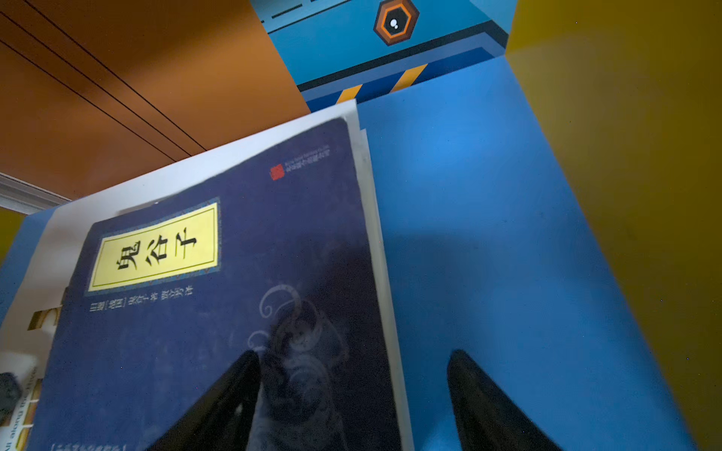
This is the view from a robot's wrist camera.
Is the closest approach of the TCP's axis to the navy book @ (x=224, y=271) within 4.6 cm?
Answer:
nope
Which way is the yellow label @ (x=171, y=248) from the gripper, left or right?
Answer:
left
State the lateral offset of the blue board @ (x=505, y=288) with respect to the gripper tips.
Answer:
7.1 cm to the right
